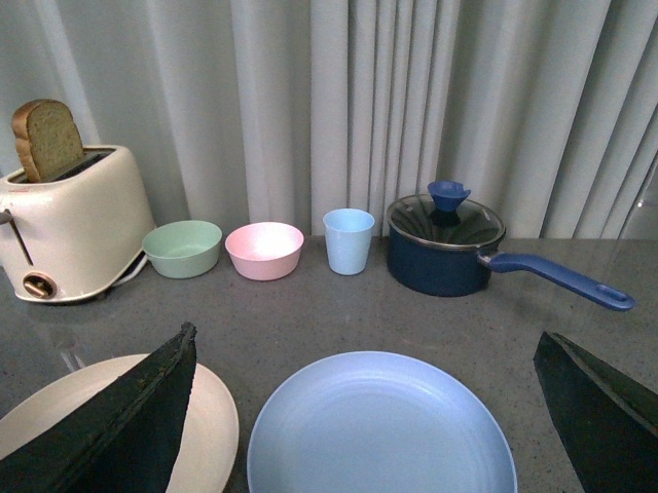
- deeper object, the spot at (x=585, y=383) vs the cream-beige plate at (x=211, y=412): The cream-beige plate at (x=211, y=412)
- the cream-beige plate at (x=211, y=412)–the light blue plate at (x=380, y=425) distance: 6.3 inches
- the light blue plate at (x=380, y=425) camera depth: 15.3 inches
- distance from camera to the long handle at (x=560, y=280): 18.0 inches
- spatial distance the long handle at (x=560, y=280) to the spot at (x=149, y=296): 20.7 inches
- the spot at (x=149, y=296) distance from viewpoint: 22.5 inches
- the spot at (x=36, y=456) depth estimate: 2.4 inches
- more distant: the spot at (x=288, y=197) or the spot at (x=551, y=299): The spot at (x=288, y=197)
